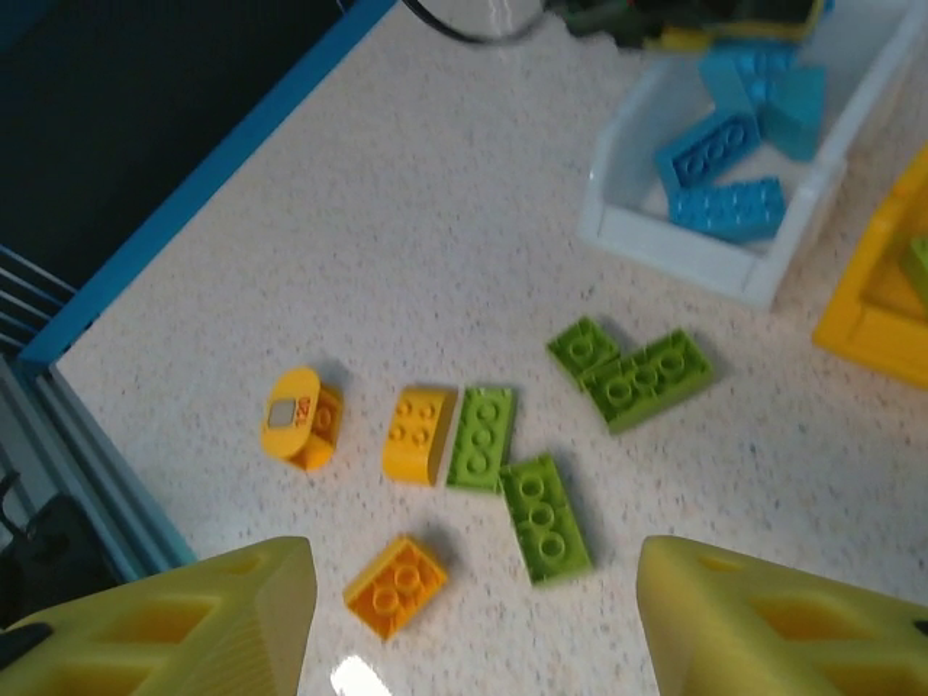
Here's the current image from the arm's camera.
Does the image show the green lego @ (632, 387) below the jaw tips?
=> Nope.
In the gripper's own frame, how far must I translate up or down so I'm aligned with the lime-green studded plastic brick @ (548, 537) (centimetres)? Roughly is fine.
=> Move the gripper 14 centimetres down.
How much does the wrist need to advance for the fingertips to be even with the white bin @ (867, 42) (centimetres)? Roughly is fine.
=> Around 30 centimetres forward.
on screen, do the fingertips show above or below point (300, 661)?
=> In the picture, the fingertips are above point (300, 661).
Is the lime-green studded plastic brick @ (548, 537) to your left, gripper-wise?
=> nope
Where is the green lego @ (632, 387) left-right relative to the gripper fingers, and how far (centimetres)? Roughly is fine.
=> Something like 9 centimetres to the right.
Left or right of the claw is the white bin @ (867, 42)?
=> From what I can see, right.
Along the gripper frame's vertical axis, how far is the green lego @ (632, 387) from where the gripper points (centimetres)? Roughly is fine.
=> It's 8 centimetres down.
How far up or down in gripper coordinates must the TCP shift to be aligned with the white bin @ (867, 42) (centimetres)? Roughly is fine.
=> Move 9 centimetres up.
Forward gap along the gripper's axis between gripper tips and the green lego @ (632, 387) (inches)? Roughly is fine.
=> About 8 inches.
